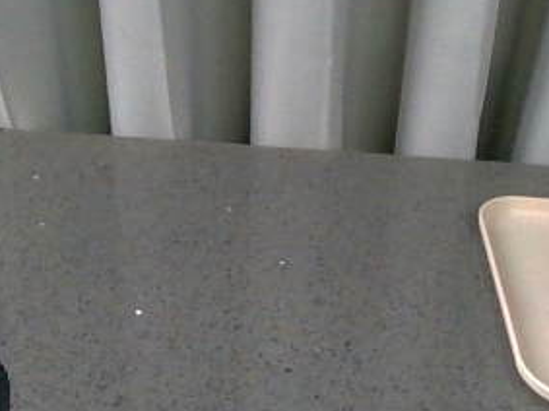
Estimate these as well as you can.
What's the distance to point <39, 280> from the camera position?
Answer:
53.2 cm
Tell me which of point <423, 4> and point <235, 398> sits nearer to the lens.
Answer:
point <235, 398>
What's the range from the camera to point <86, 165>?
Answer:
68.1 cm
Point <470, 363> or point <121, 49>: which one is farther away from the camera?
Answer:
point <121, 49>
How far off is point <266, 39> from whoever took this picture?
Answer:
67.2 cm
